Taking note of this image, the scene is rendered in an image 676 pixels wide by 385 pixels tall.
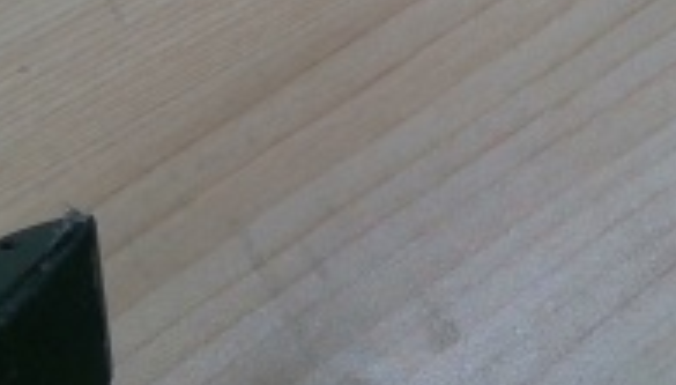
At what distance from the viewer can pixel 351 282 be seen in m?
0.137

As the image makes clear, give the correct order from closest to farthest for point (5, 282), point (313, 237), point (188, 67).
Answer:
point (5, 282) → point (313, 237) → point (188, 67)

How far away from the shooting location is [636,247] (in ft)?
0.426

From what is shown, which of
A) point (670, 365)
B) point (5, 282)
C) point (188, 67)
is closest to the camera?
point (5, 282)

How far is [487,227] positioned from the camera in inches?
5.38

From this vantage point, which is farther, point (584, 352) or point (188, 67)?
point (188, 67)

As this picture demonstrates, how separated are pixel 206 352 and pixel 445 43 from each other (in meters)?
0.078

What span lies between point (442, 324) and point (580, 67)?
0.059 m

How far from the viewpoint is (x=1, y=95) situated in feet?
0.563

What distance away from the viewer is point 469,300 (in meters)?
0.131

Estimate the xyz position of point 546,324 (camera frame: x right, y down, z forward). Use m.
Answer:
(0.036, 0.023, 0.127)

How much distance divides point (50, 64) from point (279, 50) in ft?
0.175

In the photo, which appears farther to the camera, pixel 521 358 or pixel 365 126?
pixel 365 126

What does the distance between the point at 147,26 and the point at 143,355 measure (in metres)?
0.076

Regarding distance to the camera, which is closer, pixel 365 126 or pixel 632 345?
pixel 632 345

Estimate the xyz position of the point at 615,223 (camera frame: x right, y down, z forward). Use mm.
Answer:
(49, 6, 132)

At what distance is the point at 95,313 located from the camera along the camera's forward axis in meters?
0.092

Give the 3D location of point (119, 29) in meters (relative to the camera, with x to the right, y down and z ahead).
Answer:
(-0.050, -0.037, 0.173)

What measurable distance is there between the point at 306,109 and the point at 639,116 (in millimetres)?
65

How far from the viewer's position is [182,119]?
6.28 inches

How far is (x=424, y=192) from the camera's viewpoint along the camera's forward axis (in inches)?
5.59

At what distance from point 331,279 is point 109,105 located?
6.5 cm

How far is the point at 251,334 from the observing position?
0.136 metres
